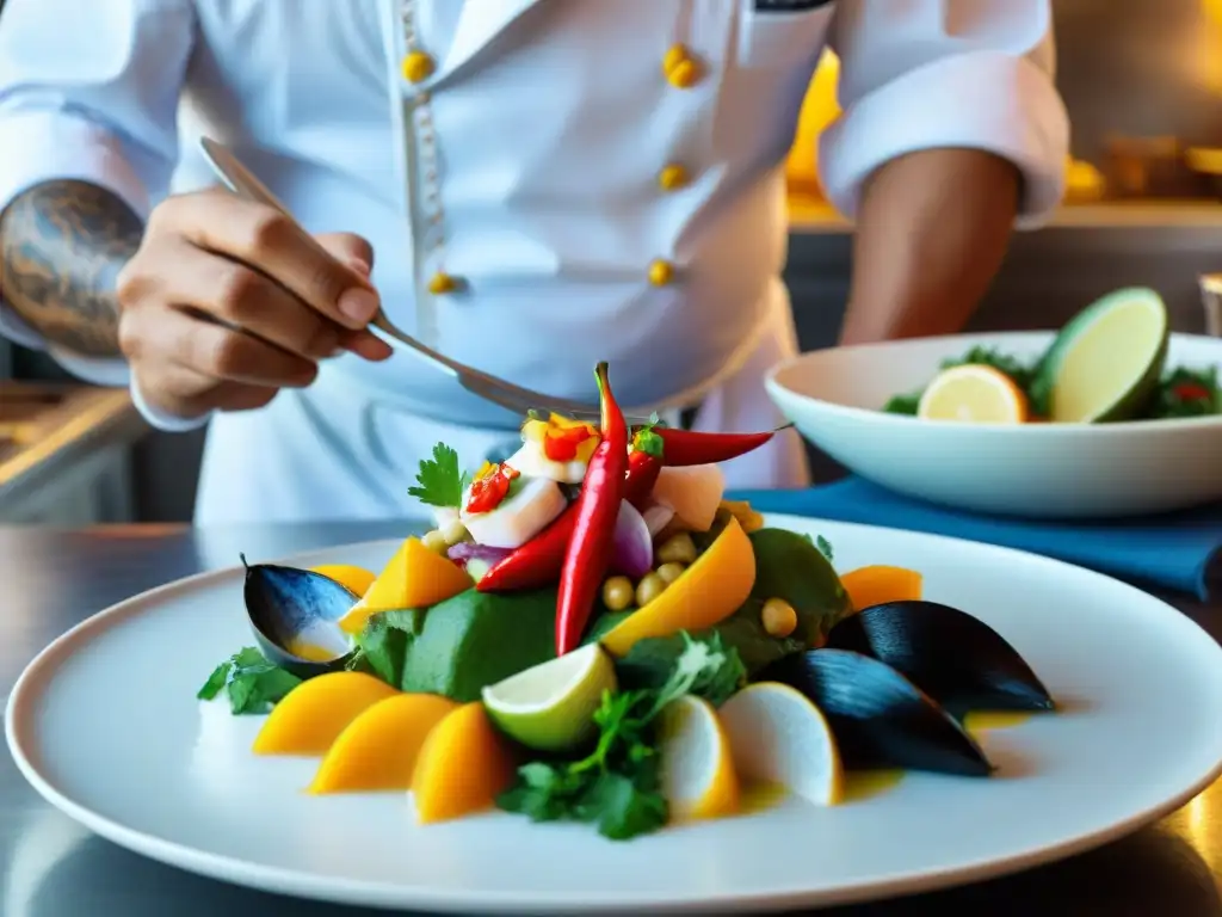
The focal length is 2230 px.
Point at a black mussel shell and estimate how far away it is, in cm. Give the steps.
Pixel: (878, 713)
Edge pixels: (781, 659), (988, 774)
Apparent size = √((988 − 781)² + (774 − 659)²) = 237 px
True size ≈ 6.5 cm
Depth = focal length × true size ÷ apparent size = 2230 × 6.5 ÷ 237 = 61.2 cm
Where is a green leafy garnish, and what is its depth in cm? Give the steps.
Pixel: (624, 751)
Edge pixels: (531, 819), (732, 651)
Apparent size = √((732 − 531)² + (819 − 651)²) = 262 px
True size ≈ 7.0 cm
Depth = focal length × true size ÷ apparent size = 2230 × 7.0 ÷ 262 = 59.6 cm
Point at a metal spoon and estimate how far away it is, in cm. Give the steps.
Pixel: (383, 324)
Edge pixels: (199, 145), (640, 423)
Apparent size = √((640 − 199)² + (423 − 145)²) = 521 px
True size ≈ 21.4 cm
Depth = focal length × true size ÷ apparent size = 2230 × 21.4 ÷ 521 = 91.6 cm
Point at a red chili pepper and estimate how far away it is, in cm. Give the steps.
Pixel: (593, 522)
Edge pixels: (563, 654), (605, 363)
Apparent size = √((605 − 563)² + (654 − 363)²) = 294 px
True size ≈ 8.7 cm
Depth = focal length × true size ÷ apparent size = 2230 × 8.7 ÷ 294 = 66.0 cm
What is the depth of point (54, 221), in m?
1.125
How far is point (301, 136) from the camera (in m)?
1.151
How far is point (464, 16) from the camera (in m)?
1.086
